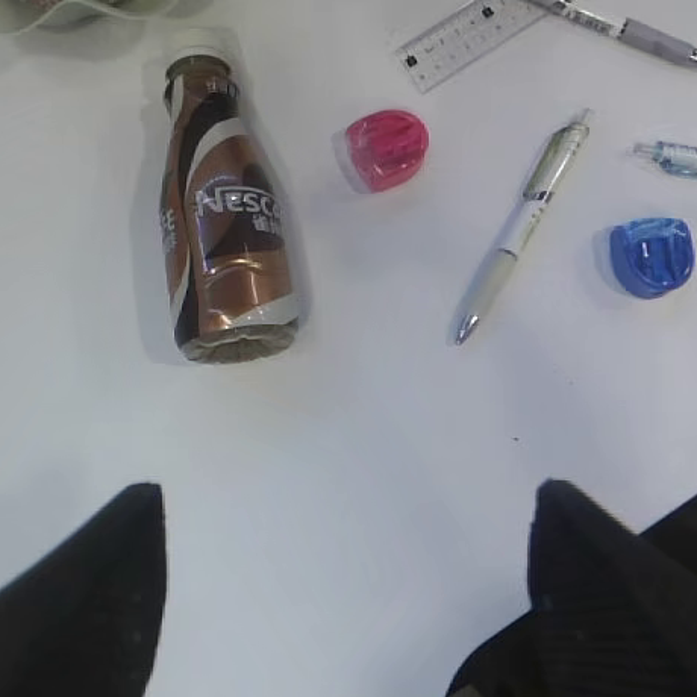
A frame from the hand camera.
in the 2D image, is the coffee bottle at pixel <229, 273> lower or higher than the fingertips higher
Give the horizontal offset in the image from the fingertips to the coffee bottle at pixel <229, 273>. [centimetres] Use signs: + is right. -5.1
